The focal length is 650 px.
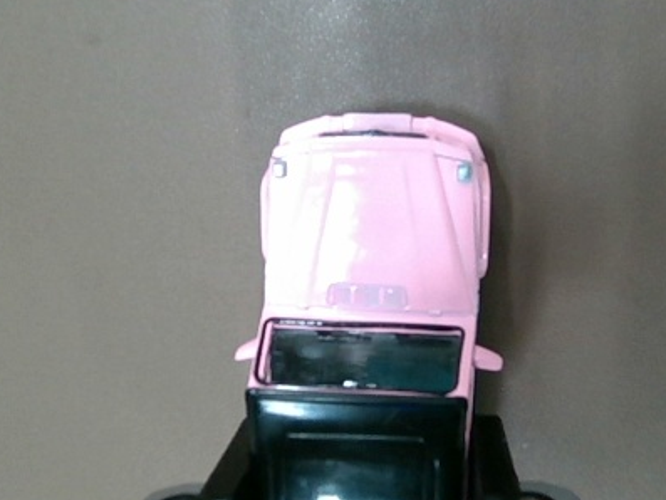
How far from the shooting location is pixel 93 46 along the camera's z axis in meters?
0.17

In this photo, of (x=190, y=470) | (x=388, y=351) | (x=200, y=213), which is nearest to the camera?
(x=388, y=351)

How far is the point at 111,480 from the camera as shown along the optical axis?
205 mm

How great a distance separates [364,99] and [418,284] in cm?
5.3

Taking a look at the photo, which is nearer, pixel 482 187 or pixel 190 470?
pixel 482 187

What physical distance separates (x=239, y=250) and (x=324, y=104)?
0.04 meters

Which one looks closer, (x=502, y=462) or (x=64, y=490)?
(x=502, y=462)

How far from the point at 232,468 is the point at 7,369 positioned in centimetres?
9.7

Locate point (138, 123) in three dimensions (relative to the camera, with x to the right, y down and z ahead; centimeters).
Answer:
(-5.0, -3.3, 17.3)

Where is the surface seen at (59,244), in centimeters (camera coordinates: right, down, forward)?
(-7.4, -0.2, 18.8)

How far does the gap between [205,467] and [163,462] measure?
0.01 metres

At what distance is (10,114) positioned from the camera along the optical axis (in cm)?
18.1

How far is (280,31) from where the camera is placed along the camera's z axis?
0.16m

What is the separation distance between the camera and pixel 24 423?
20.7 centimetres

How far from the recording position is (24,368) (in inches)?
7.93

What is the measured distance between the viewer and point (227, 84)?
0.16m

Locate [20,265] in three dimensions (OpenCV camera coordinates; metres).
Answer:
(-0.086, 0.004, 0.192)

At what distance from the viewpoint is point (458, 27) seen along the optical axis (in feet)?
0.48

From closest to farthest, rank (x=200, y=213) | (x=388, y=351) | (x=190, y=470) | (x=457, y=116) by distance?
(x=388, y=351)
(x=457, y=116)
(x=200, y=213)
(x=190, y=470)

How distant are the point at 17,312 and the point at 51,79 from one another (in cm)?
6.7

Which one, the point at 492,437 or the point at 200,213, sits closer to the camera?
the point at 492,437

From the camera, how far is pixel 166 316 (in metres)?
0.19

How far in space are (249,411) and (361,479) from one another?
0.98 inches
